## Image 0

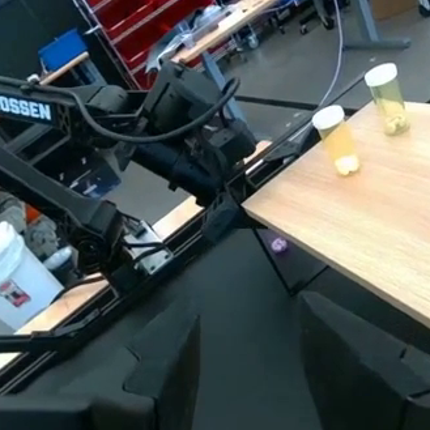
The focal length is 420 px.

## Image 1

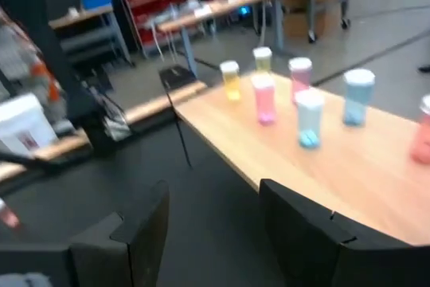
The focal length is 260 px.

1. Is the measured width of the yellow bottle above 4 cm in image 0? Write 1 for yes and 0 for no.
0
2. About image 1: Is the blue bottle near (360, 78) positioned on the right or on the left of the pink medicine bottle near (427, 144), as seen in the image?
left
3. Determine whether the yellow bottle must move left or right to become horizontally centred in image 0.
left
